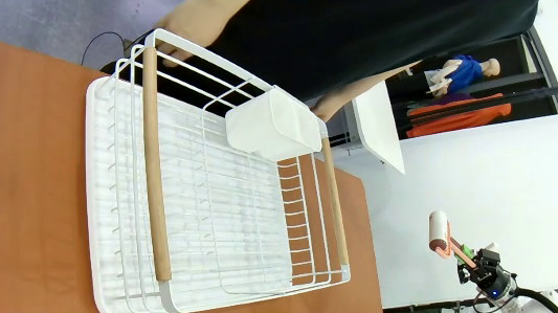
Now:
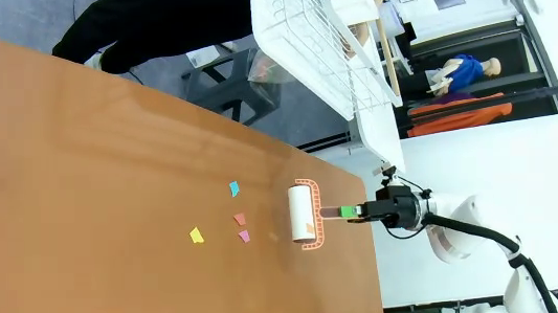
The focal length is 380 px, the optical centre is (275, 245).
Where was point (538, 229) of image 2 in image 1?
[538, 230]
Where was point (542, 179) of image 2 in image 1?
[542, 179]
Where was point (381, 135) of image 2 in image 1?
[381, 137]
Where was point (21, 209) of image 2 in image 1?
[21, 210]
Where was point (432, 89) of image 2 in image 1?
[432, 90]
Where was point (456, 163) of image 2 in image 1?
[456, 164]
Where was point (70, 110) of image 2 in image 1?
[70, 111]
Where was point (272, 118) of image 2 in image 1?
hidden
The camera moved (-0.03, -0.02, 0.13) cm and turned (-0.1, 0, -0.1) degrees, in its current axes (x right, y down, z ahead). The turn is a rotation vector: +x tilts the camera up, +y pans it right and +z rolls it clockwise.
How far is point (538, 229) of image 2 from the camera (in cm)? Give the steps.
In image 1: (538, 230)
Lens distortion: too large to triangulate
Estimated depth ≈ 158.9 cm
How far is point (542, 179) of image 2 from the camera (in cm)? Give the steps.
In image 1: (542, 179)
Lens distortion: too large to triangulate
Estimated depth ≈ 157.9 cm
